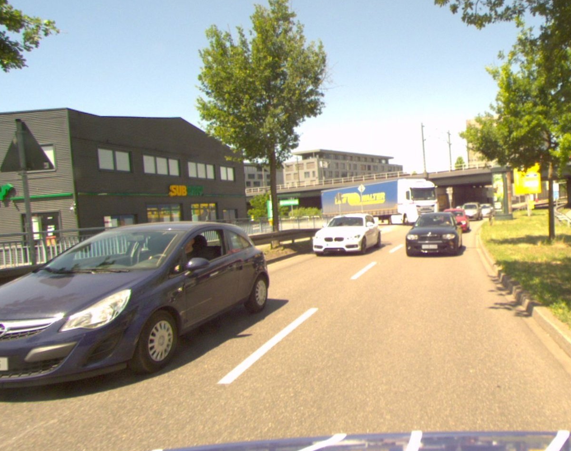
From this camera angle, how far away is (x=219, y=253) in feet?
21.6

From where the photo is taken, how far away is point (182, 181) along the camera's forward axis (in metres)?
31.5

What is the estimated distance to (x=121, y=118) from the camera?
87.6ft

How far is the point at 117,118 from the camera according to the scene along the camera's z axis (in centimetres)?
2632

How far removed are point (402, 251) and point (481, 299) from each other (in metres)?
9.22

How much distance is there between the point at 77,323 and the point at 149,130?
2565cm

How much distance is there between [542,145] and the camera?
12931mm

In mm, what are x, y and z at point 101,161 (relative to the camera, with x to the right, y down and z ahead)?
(-8523, -3214, 25462)

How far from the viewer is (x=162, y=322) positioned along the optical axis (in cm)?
504

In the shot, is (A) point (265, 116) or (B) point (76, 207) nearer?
(A) point (265, 116)

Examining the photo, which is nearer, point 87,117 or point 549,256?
point 549,256

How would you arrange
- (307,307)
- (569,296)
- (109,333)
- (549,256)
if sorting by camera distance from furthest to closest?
(549,256)
(307,307)
(569,296)
(109,333)

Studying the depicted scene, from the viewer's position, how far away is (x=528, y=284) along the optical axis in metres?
7.29

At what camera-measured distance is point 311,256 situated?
16498 mm

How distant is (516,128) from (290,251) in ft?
29.0

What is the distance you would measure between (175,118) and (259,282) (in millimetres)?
25777

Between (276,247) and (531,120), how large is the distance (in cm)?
1012

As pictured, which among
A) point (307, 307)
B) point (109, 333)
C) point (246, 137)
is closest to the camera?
point (109, 333)

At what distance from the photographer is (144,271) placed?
6.82 metres

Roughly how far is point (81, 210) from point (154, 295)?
2040 centimetres

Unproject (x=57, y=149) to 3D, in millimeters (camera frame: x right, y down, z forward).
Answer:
(-9683, -3484, 23777)

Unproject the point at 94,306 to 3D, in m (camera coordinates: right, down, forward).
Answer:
(-1.62, 0.74, 4.72)

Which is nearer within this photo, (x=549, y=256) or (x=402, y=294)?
(x=402, y=294)
